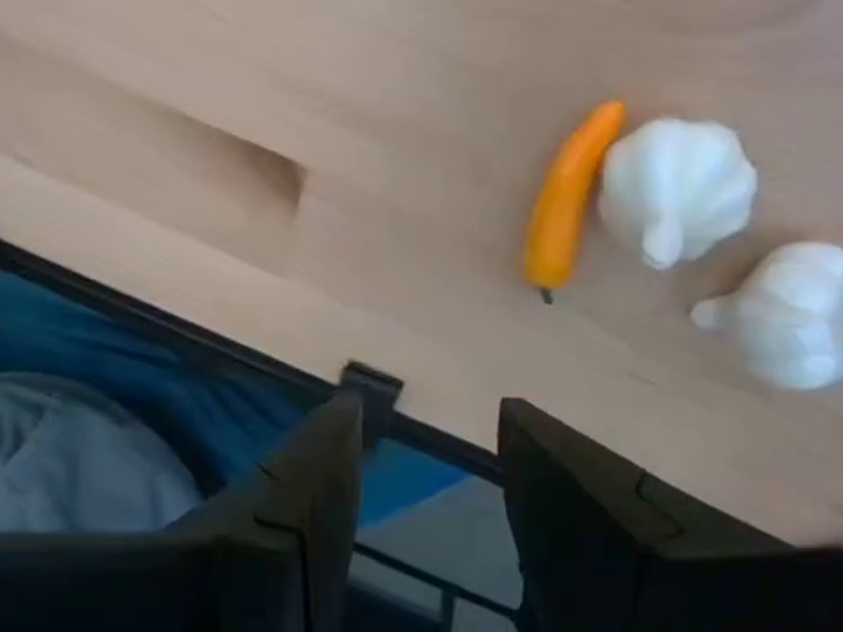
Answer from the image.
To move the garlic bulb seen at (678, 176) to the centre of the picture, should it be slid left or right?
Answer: left
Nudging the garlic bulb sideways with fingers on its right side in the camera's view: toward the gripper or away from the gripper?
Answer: toward the gripper
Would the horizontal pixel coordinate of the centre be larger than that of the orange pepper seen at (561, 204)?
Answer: no
